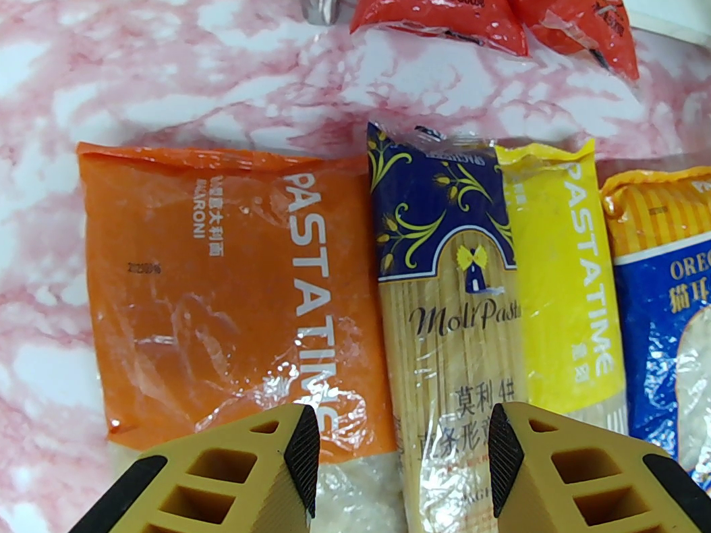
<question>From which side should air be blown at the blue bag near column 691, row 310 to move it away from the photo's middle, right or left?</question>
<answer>Left</answer>
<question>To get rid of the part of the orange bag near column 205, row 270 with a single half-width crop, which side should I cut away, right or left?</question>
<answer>Left</answer>
